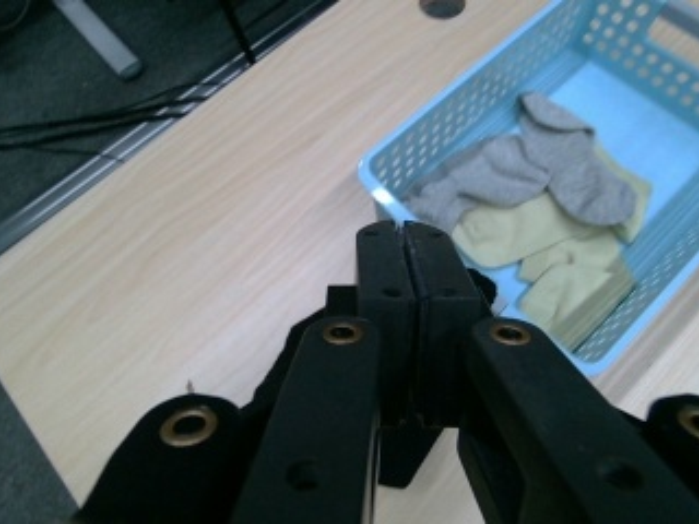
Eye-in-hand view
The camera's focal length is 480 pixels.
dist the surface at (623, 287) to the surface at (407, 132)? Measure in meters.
0.212 meters
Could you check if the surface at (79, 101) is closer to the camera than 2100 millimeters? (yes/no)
yes
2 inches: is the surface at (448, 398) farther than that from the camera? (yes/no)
yes
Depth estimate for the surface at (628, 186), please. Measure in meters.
0.380 meters
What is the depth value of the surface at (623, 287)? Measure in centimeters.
37.0 centimeters
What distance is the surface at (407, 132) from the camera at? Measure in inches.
14.0 inches
